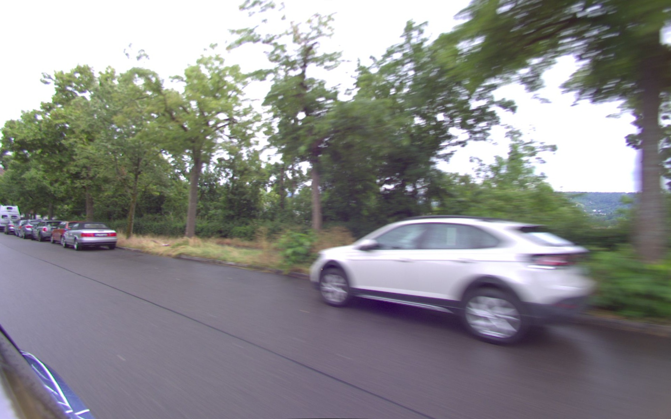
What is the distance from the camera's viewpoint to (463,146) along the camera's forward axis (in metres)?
12.1

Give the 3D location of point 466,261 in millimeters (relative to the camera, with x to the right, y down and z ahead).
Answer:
(1683, 635, 4321)

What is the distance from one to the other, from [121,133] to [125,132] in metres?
4.40

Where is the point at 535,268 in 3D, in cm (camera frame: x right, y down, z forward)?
(229, 66, 389)

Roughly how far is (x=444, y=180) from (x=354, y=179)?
3.35 m

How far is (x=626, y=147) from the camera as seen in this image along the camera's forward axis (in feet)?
53.6

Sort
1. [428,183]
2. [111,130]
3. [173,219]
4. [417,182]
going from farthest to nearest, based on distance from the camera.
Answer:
[173,219] → [111,130] → [417,182] → [428,183]

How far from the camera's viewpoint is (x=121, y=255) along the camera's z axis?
14.8 m

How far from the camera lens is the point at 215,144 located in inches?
573

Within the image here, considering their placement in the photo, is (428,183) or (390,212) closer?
(428,183)

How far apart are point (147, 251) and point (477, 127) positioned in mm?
14452

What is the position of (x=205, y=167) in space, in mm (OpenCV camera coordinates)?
(-6492, -2061, 18175)

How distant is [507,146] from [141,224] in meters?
26.5

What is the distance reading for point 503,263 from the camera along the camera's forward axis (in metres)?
4.09

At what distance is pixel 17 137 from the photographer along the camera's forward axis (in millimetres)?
22200

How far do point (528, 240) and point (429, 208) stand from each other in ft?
29.4

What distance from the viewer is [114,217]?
107ft

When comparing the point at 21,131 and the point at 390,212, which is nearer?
the point at 390,212

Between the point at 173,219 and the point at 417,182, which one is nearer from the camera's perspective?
the point at 417,182

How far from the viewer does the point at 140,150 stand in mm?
17487

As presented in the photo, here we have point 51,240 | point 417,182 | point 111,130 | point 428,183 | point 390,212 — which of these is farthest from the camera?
point 51,240

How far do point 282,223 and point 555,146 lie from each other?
1460cm

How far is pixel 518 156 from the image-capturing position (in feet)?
55.5
